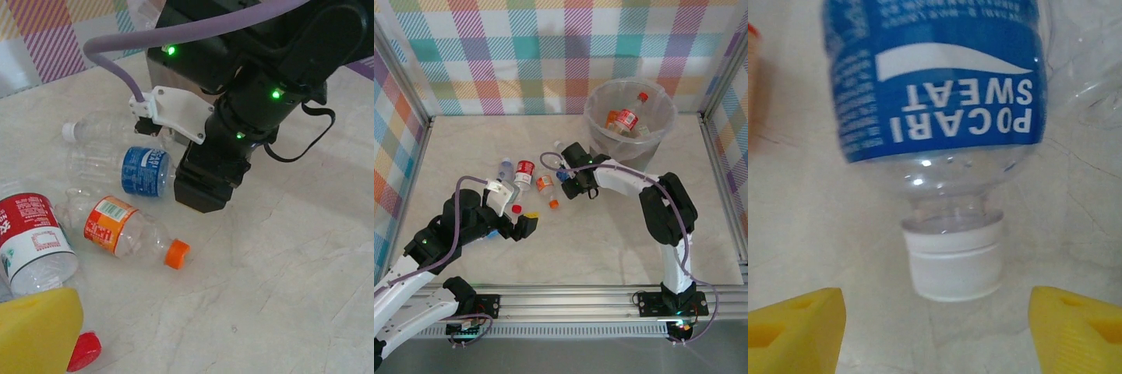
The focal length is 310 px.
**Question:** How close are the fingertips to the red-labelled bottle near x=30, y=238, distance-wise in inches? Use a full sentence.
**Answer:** The straight-line distance between the gripper tips and the red-labelled bottle near x=30, y=238 is 11.4 inches.

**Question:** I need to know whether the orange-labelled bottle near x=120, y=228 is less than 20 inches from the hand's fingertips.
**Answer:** Yes

